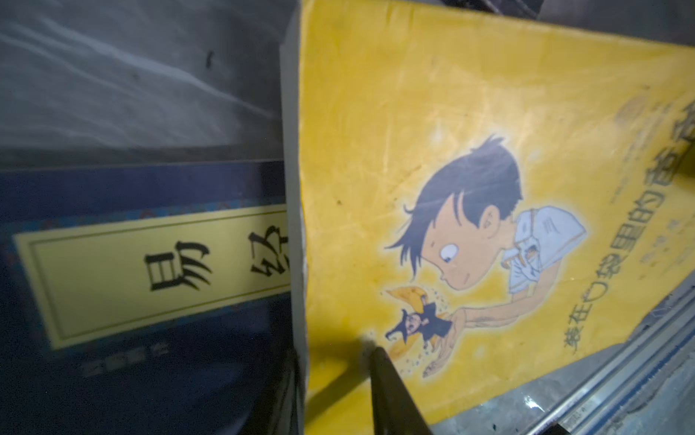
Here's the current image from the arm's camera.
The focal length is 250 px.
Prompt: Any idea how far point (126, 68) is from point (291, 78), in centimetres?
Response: Somewhere around 5 cm.

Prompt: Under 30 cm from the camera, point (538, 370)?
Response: yes

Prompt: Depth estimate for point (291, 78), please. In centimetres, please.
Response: Roughly 6 cm from the viewpoint.

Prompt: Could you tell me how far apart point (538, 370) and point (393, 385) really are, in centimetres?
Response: Around 12 cm.

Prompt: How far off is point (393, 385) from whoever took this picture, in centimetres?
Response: That's 7 cm.

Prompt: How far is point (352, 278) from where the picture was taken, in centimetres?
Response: 8 cm or so.

